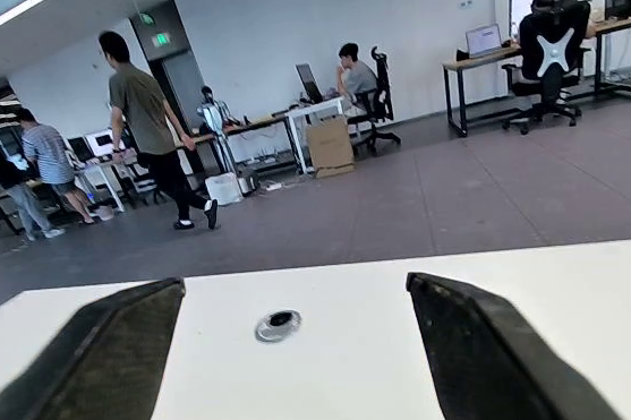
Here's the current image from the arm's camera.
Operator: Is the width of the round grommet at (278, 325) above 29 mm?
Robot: yes
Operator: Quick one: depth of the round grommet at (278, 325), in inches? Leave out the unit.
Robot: 15
